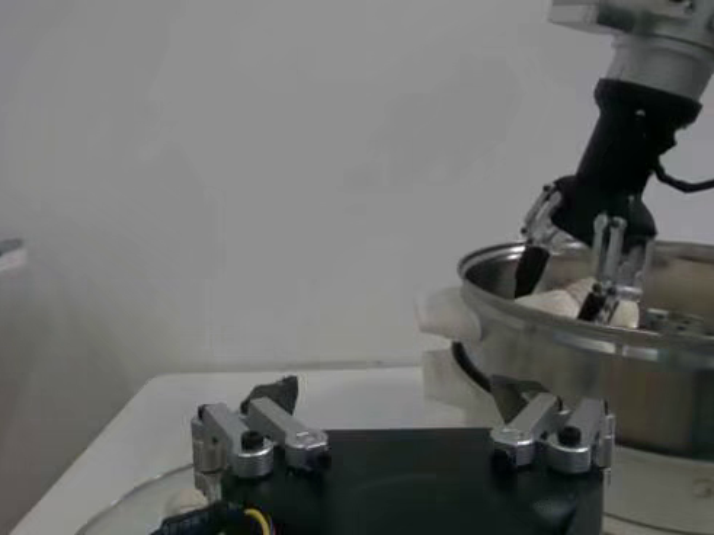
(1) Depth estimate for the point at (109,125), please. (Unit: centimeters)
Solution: 64.3 cm.
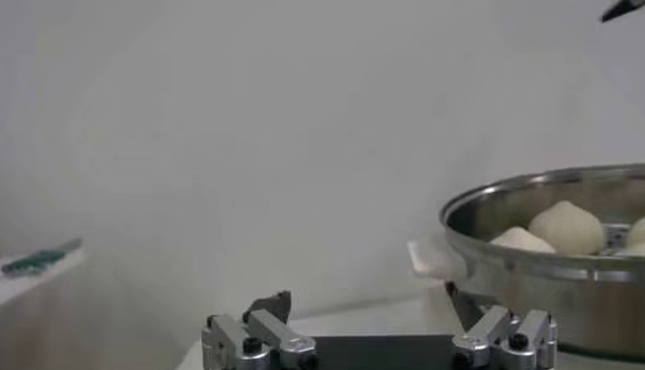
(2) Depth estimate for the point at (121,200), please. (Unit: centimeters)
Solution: 69.7 cm.
